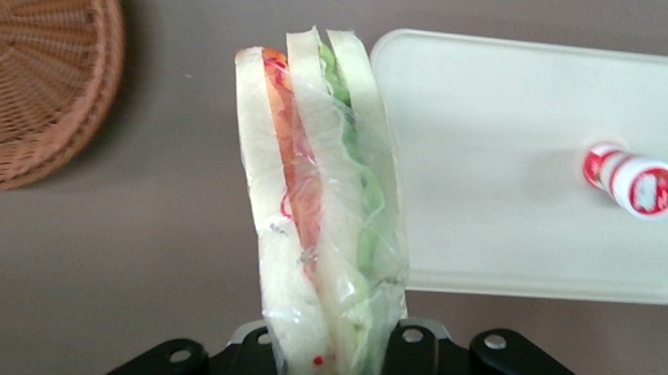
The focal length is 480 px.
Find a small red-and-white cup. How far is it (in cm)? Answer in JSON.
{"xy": [632, 180], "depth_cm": 41.8}
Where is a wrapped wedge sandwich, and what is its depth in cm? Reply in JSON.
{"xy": [323, 225], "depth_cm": 12.7}
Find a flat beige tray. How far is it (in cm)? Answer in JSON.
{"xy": [507, 138], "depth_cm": 48.9}
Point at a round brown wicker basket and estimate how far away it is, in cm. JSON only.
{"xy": [32, 34], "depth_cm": 43.1}
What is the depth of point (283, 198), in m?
0.14
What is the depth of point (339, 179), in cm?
13.6
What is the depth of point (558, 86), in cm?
48.2
